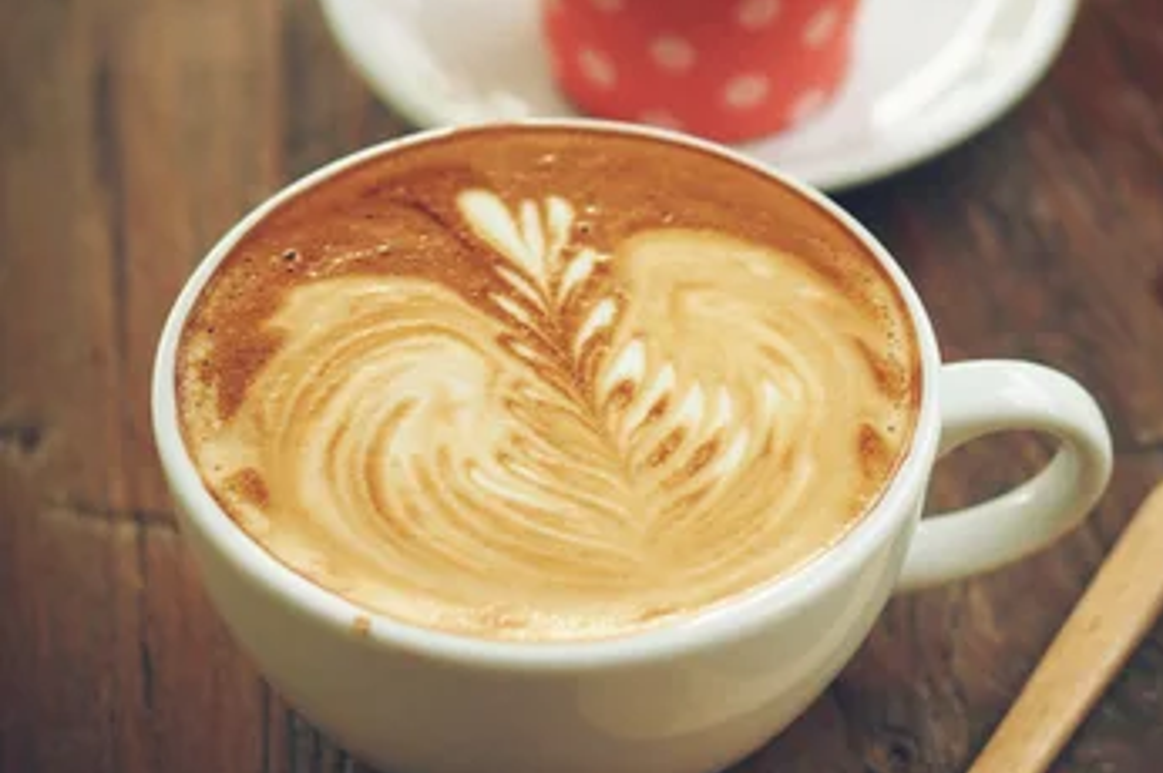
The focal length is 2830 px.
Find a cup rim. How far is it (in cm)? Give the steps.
Position in the image: (489, 646)
Edge pixels: (159, 452), (932, 458)
Span in the image = sqrt((932 - 159)**2 + (458 - 452)**2) = 773 px
Physical span ~ 9.8 cm
Depth = focal length * physical span / span in the image = 2830 * 9.8 / 773 = 35.9 cm
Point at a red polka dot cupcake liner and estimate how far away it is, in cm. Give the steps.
Position in the image: (700, 18)
Edge pixels: (542, 8), (852, 28)
Span in the image = sqrt((852 - 542)**2 + (28 - 8)**2) = 311 px
Physical span ~ 5.4 cm
Depth = focal length * physical span / span in the image = 2830 * 5.4 / 311 = 49.1 cm
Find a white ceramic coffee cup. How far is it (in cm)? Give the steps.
Position in the image: (647, 673)
Edge pixels: (263, 673), (1097, 499)
Span in the image = sqrt((1097 - 263)**2 + (673 - 499)**2) = 852 px
Physical span ~ 11.0 cm
Depth = focal length * physical span / span in the image = 2830 * 11.0 / 852 = 36.5 cm
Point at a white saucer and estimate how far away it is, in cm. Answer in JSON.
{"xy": [915, 15], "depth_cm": 52.7}
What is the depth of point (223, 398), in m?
0.380
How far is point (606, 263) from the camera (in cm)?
40.1
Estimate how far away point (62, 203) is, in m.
0.489
